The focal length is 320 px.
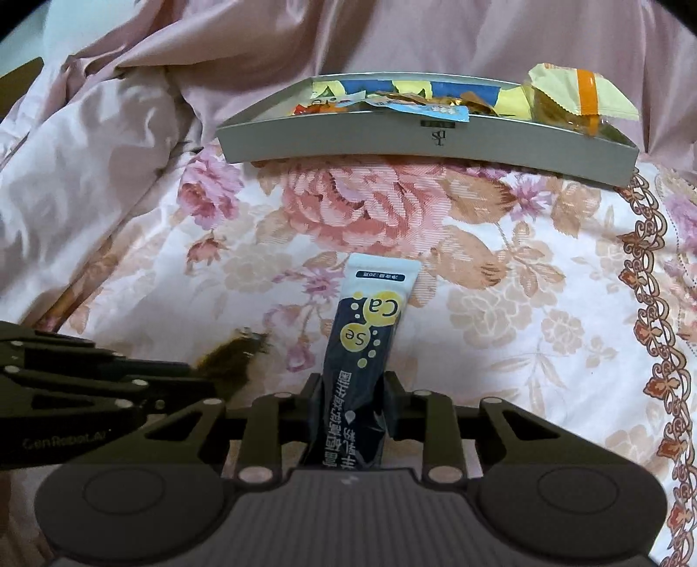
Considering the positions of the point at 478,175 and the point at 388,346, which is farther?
the point at 478,175

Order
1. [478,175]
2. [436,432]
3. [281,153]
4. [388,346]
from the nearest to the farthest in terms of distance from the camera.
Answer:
[436,432] < [388,346] < [478,175] < [281,153]

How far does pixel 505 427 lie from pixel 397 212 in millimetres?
212

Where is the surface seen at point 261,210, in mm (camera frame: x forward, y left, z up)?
(290, 85, 88)

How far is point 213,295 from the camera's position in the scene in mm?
243

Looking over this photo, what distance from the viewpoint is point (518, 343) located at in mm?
185

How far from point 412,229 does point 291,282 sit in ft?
0.34

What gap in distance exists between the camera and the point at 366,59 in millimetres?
419

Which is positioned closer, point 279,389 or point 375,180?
point 279,389

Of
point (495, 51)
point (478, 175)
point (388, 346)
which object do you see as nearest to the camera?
point (388, 346)

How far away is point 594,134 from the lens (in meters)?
0.15

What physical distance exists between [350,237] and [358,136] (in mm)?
82

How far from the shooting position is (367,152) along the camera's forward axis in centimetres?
22.4

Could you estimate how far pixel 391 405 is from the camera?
0.350 ft

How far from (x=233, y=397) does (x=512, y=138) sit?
0.25m

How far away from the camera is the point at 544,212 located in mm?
215

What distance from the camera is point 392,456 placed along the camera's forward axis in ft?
0.47

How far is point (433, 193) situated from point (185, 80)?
1.184 feet

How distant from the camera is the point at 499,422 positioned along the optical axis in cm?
7.5

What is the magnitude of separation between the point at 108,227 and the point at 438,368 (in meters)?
0.35

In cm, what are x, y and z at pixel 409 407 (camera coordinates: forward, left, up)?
(9.9, -1.9, -3.3)

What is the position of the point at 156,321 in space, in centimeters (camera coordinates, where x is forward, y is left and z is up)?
(22.9, 15.9, -1.4)

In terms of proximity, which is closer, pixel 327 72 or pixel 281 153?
pixel 281 153
